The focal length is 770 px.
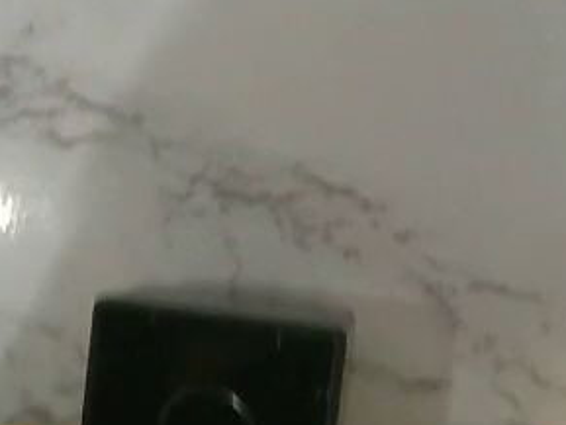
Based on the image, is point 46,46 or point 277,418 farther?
point 46,46

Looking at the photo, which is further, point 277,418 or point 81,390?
point 81,390

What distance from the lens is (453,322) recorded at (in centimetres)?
11.3

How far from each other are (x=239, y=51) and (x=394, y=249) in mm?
38

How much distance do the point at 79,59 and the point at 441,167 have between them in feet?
0.194

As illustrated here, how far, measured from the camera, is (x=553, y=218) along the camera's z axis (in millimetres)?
111

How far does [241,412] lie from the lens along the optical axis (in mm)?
95

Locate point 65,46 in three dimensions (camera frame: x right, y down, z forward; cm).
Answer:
(-3.5, -2.7, 12.2)

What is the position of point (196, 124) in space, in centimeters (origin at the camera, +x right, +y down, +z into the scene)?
(-1.3, -1.4, 11.9)

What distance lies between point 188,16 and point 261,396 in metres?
0.060

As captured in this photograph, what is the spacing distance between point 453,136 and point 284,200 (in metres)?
0.027

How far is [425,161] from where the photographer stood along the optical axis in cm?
11.3

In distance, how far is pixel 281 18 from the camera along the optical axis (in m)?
0.117

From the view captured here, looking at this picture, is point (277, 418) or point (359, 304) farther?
point (359, 304)

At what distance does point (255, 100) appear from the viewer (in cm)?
11.7

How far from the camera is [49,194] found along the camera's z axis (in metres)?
0.123

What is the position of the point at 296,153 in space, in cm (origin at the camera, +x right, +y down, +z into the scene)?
(0.2, -0.9, 11.6)

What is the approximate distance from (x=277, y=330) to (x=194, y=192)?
3.3 centimetres

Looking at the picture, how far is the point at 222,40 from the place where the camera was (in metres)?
0.118

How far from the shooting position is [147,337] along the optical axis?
9.6 centimetres
